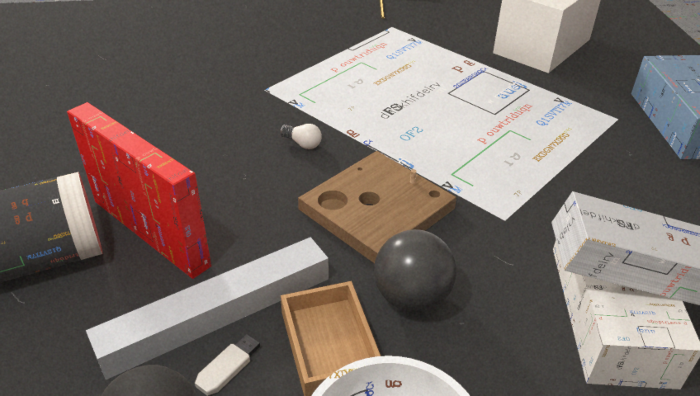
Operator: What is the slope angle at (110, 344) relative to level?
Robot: 0°
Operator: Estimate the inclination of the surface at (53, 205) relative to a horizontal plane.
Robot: 30°
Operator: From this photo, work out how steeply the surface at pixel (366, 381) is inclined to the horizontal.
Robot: 80°
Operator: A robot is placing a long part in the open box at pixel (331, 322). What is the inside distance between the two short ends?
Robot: 6.6 cm
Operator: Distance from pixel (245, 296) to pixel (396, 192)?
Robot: 16.3 cm
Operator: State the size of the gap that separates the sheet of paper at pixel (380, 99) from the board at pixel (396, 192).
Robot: 1.3 cm
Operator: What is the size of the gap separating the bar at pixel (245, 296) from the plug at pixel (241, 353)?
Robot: 1.8 cm
